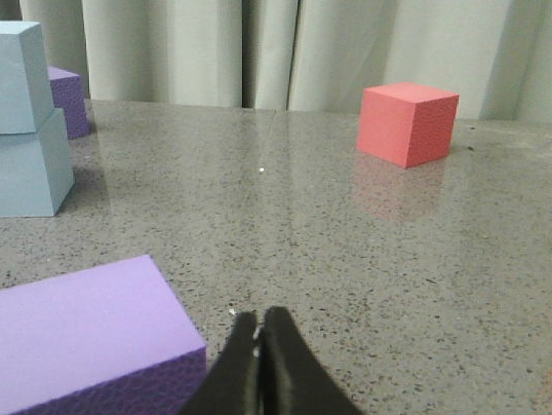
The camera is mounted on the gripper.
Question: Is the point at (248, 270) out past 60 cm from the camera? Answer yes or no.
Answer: No

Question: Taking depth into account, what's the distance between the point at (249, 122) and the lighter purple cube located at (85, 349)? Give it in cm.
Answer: 44.5 cm

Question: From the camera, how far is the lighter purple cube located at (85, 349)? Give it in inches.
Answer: 5.9 in

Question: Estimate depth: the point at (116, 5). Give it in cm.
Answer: 60.6 cm

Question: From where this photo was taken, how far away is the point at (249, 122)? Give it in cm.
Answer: 57.2 cm

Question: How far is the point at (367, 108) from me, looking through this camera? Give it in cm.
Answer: 47.7 cm

